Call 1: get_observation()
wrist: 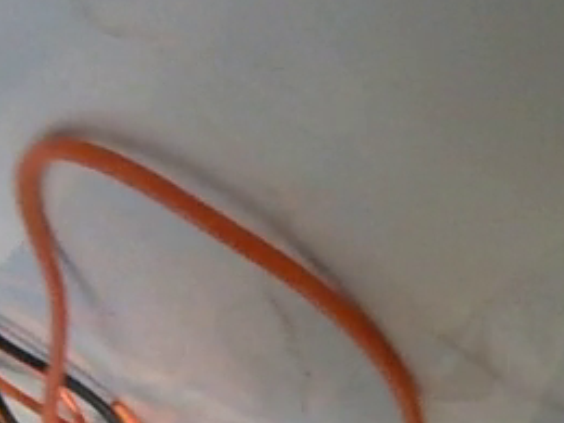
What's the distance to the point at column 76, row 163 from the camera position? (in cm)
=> I'd say 7.4 centimetres.
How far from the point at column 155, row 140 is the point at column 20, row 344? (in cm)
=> It's about 9.1 centimetres.
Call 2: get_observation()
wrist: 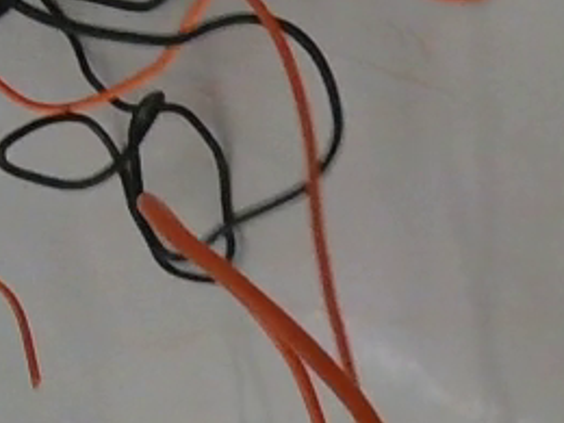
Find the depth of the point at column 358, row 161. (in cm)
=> Roughly 15.1 centimetres from the viewpoint.
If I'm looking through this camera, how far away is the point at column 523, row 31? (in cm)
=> About 13.0 centimetres.
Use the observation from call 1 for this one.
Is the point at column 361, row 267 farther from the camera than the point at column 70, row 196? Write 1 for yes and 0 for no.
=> 0
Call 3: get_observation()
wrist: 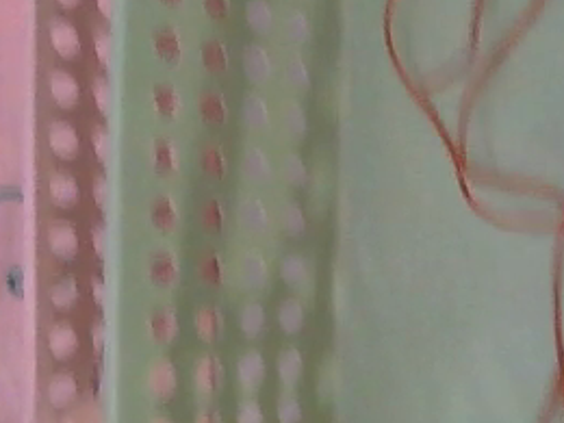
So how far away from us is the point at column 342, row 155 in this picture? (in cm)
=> Somewhere near 27.5 centimetres.
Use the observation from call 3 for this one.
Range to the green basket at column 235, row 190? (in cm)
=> 25.1 centimetres or so.
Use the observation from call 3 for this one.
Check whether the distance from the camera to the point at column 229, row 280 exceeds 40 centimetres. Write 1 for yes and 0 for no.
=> 0
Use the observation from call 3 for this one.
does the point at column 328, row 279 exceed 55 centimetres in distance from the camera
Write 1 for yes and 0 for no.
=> 0
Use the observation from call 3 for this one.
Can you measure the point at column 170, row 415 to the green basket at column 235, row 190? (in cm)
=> Looks like 6.6 centimetres.
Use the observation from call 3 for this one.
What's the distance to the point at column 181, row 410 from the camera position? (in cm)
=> Roughly 23.3 centimetres from the viewpoint.
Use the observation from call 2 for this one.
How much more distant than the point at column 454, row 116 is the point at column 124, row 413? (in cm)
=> About 6.1 centimetres further away.
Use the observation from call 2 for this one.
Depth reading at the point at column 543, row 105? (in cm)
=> Somewhere near 13.0 centimetres.
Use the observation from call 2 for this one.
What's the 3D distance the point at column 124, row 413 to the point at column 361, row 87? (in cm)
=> roughly 9.9 centimetres
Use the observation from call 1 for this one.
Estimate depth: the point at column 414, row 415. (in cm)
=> 7.5 centimetres or so.
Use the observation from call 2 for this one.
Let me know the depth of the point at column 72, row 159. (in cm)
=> It's about 19.3 centimetres away.
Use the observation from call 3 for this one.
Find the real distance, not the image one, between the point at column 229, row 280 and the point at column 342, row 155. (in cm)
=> ~5.8 centimetres
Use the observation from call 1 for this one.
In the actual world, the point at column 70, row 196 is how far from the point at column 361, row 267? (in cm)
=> The distance is about 3.2 centimetres.
